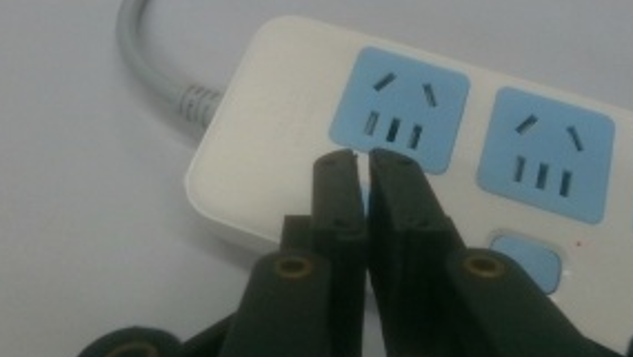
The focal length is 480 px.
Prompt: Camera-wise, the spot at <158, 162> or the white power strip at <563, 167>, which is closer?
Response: the white power strip at <563, 167>

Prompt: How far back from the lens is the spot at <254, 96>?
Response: 0.140 metres

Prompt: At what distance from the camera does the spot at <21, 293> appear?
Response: 0.150 metres

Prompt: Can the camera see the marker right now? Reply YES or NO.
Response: NO

